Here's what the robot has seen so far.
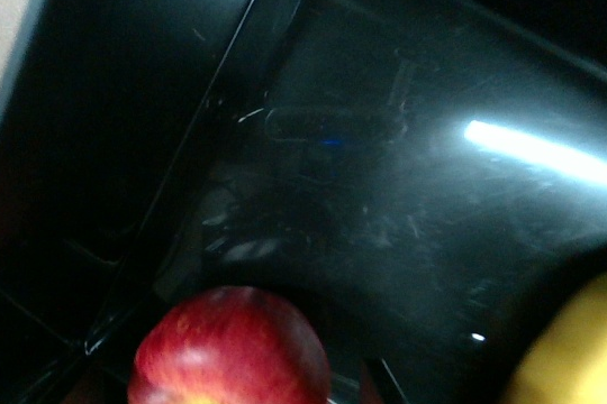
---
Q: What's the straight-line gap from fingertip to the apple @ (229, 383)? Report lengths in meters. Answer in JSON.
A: {"result_m": 0.035}
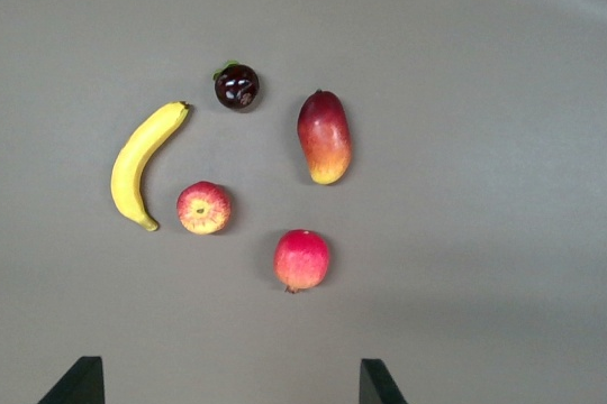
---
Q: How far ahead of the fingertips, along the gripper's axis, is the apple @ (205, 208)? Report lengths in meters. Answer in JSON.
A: {"result_m": 0.419}
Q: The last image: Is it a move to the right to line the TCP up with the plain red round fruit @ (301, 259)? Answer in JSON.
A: {"result": true}
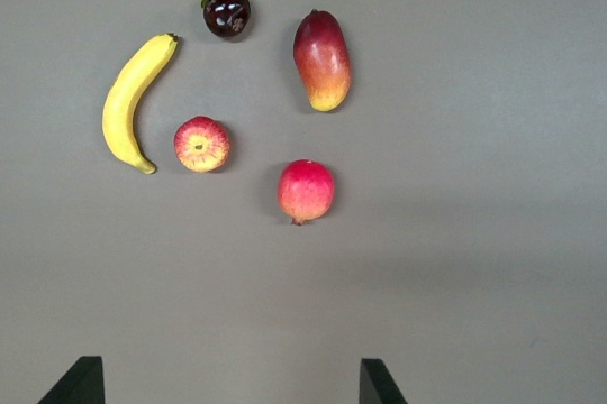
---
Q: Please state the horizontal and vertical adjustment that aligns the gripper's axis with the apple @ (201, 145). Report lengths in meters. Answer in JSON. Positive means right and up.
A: {"right_m": -0.063, "up_m": 0.119}
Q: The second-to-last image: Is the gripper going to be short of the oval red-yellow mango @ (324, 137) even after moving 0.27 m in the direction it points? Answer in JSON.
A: {"result": true}
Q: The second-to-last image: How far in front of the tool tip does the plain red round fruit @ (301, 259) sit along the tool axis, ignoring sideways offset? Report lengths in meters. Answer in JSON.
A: {"result_m": 0.401}
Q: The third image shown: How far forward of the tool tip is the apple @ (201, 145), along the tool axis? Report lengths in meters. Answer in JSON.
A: {"result_m": 0.407}
